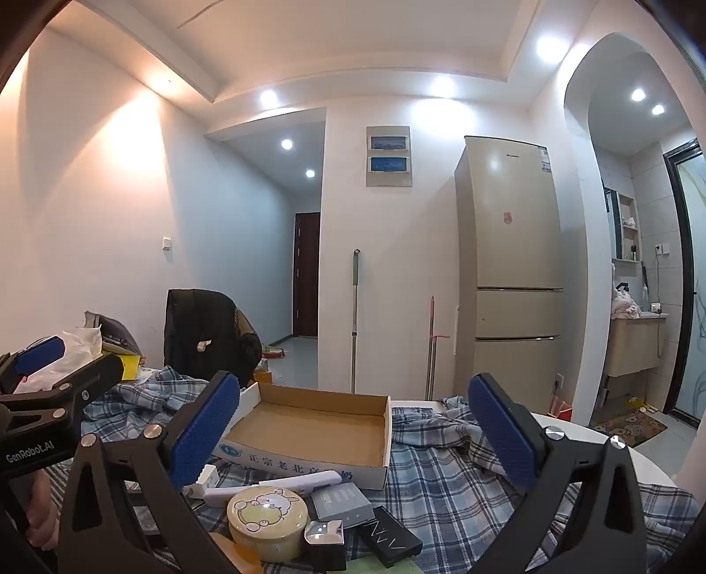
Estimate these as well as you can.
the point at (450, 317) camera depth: 169.0 centimetres
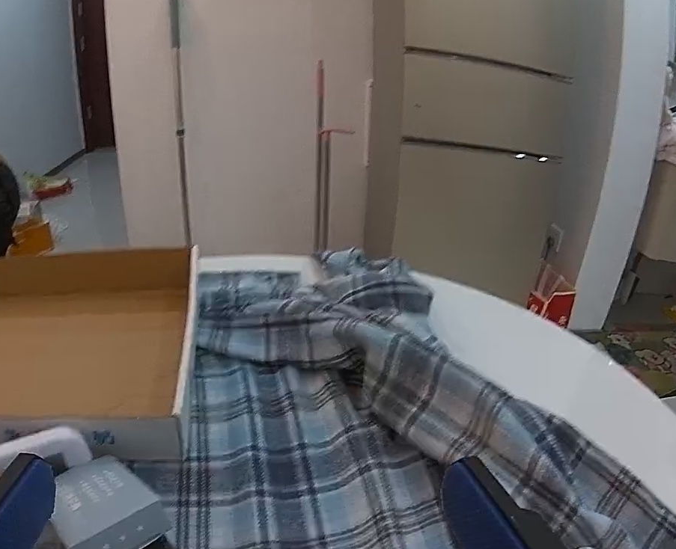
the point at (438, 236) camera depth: 136.1 centimetres
